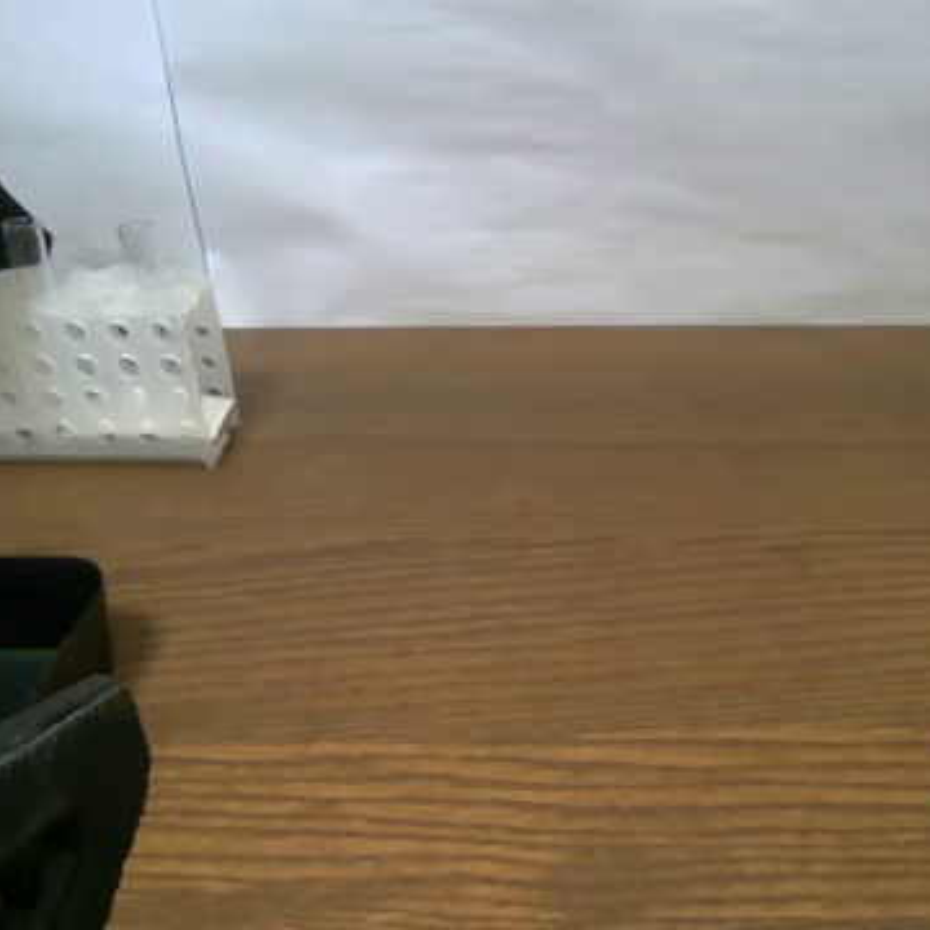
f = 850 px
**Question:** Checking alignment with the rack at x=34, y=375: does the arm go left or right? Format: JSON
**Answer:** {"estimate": "left"}

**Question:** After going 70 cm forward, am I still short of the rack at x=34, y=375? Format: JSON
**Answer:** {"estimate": false}

